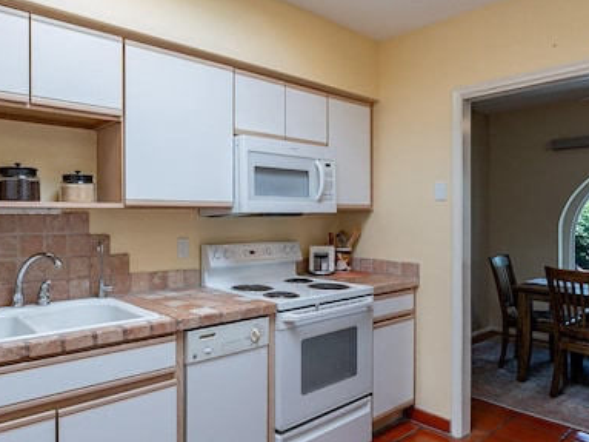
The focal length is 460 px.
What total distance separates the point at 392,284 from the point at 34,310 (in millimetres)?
1905

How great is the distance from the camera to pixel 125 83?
1826 mm

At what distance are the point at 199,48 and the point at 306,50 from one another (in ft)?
2.54

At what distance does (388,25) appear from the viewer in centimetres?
288

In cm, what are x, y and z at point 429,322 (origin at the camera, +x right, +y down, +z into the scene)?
(79, 61, 293)

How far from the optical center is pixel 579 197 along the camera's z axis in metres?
4.98

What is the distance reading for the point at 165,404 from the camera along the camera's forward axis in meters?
1.66

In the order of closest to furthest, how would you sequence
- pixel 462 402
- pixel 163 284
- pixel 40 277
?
pixel 40 277 → pixel 163 284 → pixel 462 402

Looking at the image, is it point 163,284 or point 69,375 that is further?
point 163,284

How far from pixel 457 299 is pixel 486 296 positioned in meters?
2.75

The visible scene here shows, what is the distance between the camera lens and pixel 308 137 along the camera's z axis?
2695 millimetres

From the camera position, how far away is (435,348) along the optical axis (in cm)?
291

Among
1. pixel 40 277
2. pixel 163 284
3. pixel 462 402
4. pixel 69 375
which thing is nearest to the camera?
pixel 69 375

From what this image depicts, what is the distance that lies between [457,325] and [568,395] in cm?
136

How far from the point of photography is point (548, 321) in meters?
3.80

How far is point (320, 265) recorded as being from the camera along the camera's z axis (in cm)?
303

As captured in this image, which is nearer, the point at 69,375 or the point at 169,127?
the point at 69,375

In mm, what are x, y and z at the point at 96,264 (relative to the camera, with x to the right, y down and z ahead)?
(-931, 202, 2048)

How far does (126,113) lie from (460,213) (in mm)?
1908

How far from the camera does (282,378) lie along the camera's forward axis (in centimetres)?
209

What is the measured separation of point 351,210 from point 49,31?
2.05 m

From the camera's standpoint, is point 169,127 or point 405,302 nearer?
point 169,127

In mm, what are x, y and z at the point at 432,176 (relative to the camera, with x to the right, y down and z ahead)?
(797, -266, 2890)
